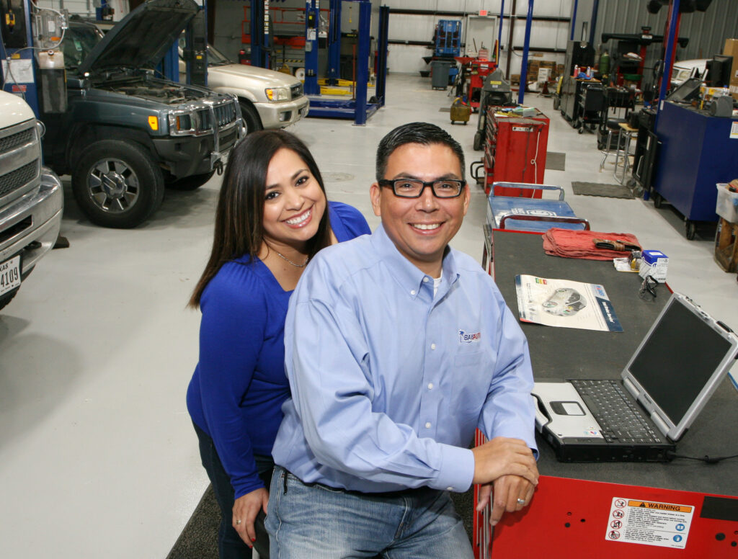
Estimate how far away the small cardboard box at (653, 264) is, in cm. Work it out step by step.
Edges: (657, 250), (657, 282)
True size ≈ 14.6 cm
Apparent size = 282 − 250 = 32 px
Focal length ≈ 650 px
Distance from the camera = focal length × true size ÷ apparent size = 650 × 14.6 ÷ 32 = 296.6 cm
